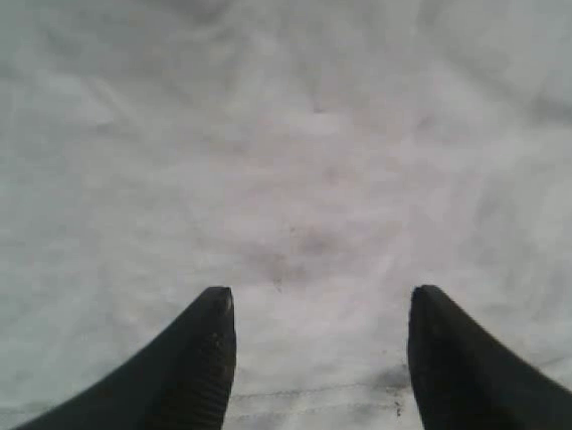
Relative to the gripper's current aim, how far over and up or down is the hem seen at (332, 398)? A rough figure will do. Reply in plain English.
3 millimeters to the right and 61 millimeters down.
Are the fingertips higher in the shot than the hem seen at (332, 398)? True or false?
True.
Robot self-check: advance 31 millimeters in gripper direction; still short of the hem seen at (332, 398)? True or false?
True.
